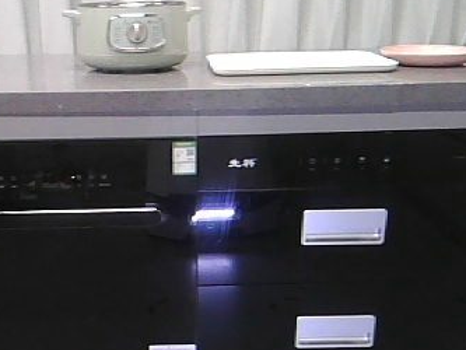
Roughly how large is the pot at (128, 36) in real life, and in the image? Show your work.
True size ≈ 23.7 cm
Opposite edges: (76, 36), (186, 36)
Size in pixels = 186 - 76 = 110 px
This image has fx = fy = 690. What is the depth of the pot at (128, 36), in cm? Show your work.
Distance = focal length · true size / size in pixels = 690 · 23.7 / 110 = 148.7 cm
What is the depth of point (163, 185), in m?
1.351
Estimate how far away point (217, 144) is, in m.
1.322
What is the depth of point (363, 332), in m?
1.481
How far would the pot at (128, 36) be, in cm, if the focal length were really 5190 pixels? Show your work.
Distance = focal length · true size / size in pixels = 5190 · 23.7 / 110 = 1118.2 cm
